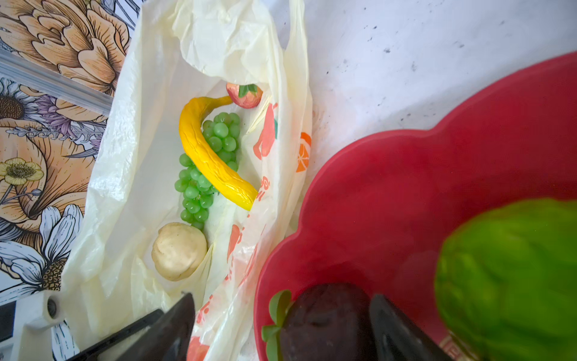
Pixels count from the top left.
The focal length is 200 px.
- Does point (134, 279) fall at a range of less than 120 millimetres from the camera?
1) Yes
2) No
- 2
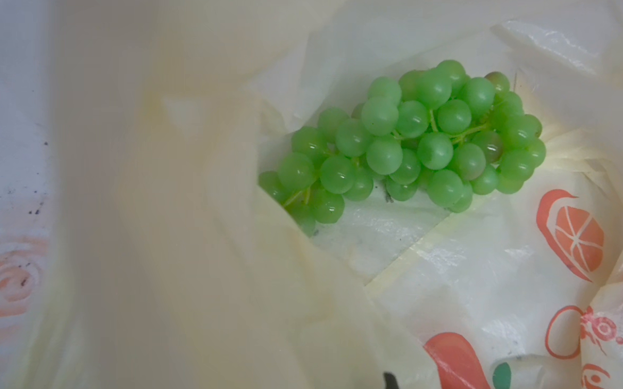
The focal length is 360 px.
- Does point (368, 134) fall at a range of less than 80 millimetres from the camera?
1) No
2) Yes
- 1
